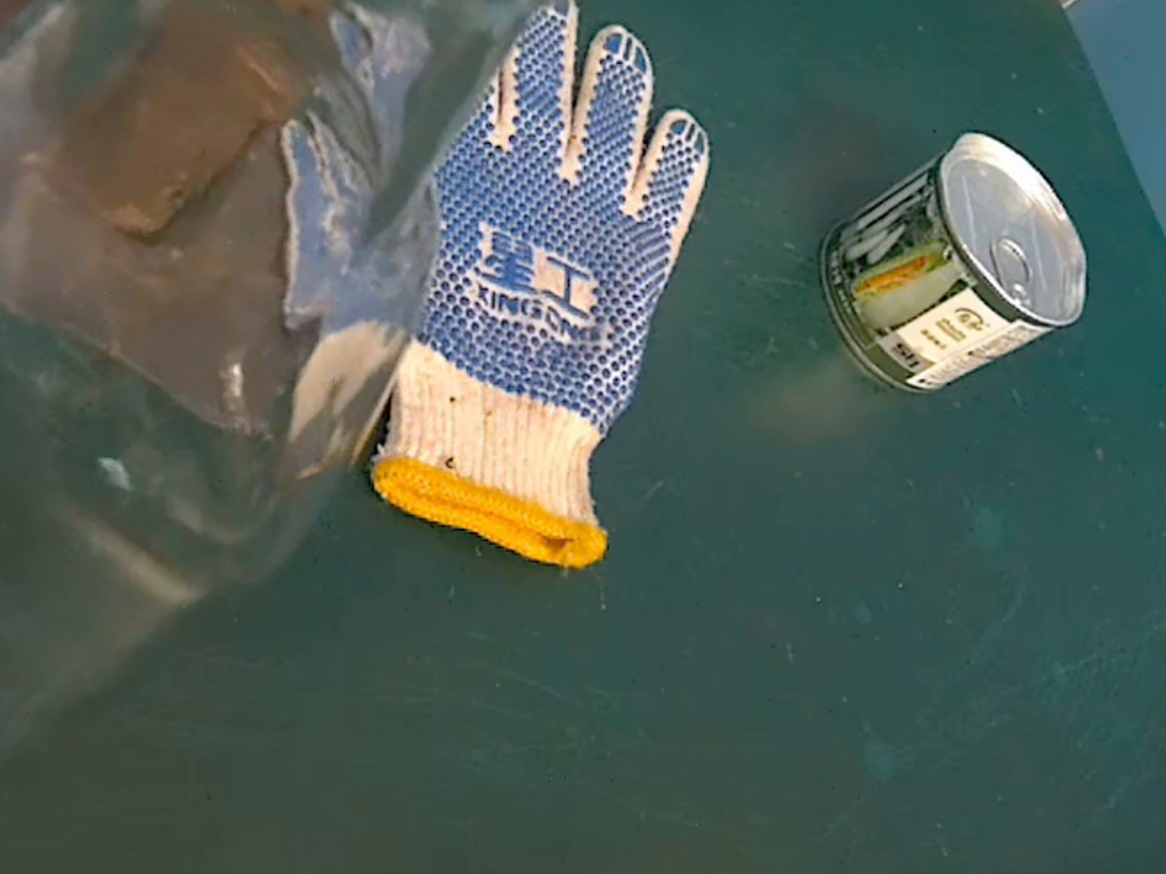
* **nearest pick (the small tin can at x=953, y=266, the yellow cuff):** the yellow cuff
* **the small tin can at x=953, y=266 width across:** 9.2cm
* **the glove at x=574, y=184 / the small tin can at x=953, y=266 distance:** 13.7cm
